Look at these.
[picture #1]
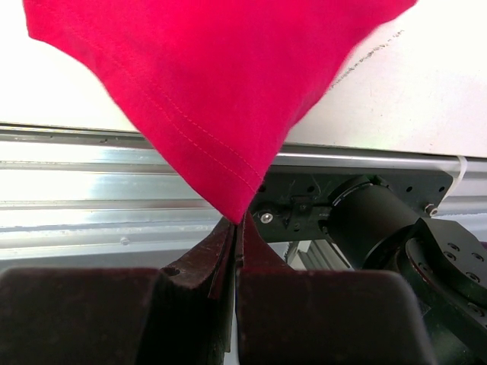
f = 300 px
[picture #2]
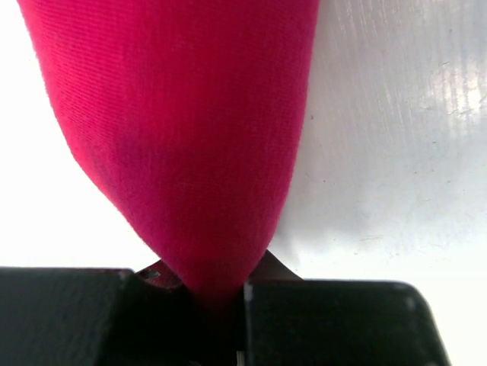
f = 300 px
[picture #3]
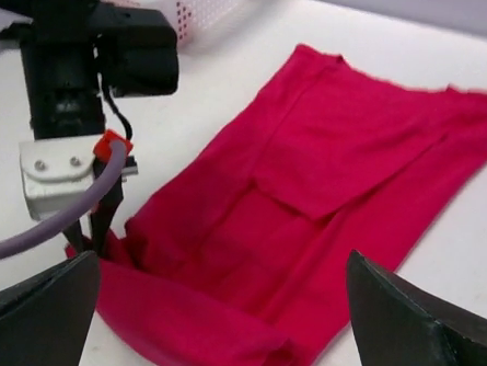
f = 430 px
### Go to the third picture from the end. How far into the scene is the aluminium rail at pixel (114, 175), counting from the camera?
7.6 inches

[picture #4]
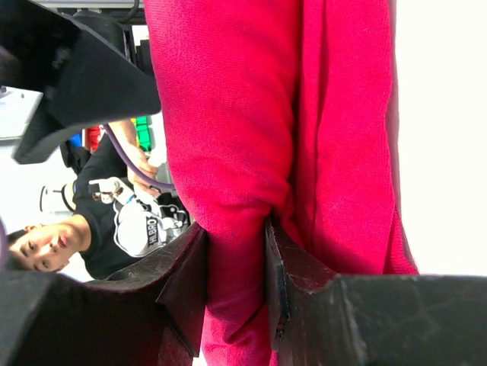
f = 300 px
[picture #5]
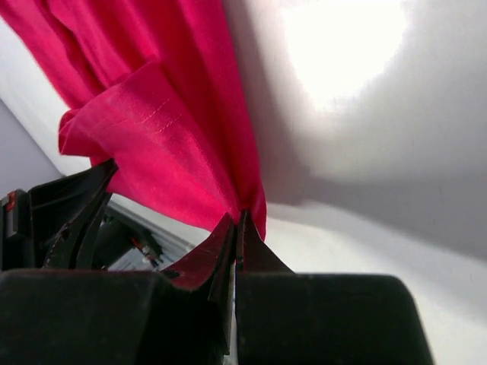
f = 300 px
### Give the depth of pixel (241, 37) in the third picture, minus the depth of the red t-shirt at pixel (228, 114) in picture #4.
21.4 inches

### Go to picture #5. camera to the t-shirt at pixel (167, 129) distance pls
5.8 inches

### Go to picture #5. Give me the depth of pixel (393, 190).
4.5 inches

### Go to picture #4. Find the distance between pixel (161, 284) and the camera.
2.7 inches

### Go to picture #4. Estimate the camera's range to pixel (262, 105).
4.2 inches

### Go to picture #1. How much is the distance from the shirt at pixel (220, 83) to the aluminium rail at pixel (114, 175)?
3.6 inches

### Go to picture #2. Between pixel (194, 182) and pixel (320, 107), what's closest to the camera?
pixel (194, 182)

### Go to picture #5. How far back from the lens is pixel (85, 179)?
11.1 inches

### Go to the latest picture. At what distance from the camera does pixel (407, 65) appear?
3.3 inches

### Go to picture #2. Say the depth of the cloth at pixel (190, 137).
2.9 inches

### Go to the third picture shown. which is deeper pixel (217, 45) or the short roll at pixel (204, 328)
pixel (217, 45)

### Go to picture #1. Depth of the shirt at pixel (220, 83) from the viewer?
6.6 inches

